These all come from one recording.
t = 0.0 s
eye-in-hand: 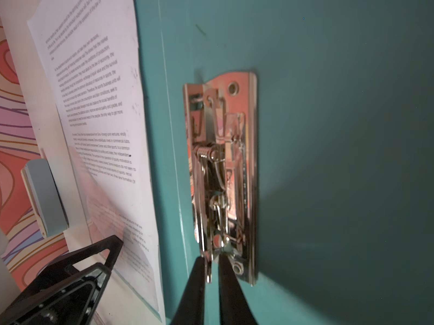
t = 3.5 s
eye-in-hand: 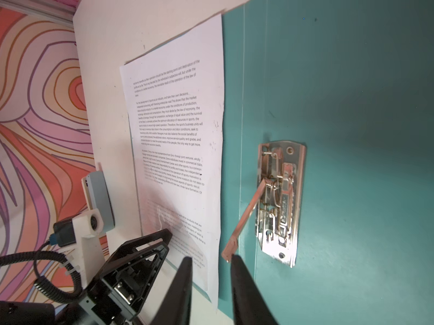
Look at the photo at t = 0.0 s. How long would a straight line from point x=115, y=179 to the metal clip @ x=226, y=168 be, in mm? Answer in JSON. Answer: {"value_mm": 138}
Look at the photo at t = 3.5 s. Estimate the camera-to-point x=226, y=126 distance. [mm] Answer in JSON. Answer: {"value_mm": 183}
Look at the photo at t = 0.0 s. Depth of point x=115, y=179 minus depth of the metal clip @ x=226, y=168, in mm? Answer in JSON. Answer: {"value_mm": 89}
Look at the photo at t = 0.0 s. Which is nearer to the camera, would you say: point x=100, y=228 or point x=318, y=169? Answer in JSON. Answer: {"value": "point x=318, y=169"}
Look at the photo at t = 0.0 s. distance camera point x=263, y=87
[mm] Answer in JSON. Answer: {"value_mm": 73}
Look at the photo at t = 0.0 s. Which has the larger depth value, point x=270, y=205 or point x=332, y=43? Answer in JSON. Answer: {"value": "point x=270, y=205"}
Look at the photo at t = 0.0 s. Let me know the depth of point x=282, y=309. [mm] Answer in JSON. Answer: {"value_mm": 92}
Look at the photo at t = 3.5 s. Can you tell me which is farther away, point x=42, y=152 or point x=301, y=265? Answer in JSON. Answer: {"value": "point x=42, y=152"}
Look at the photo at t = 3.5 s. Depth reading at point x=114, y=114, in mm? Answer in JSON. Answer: {"value_mm": 359}
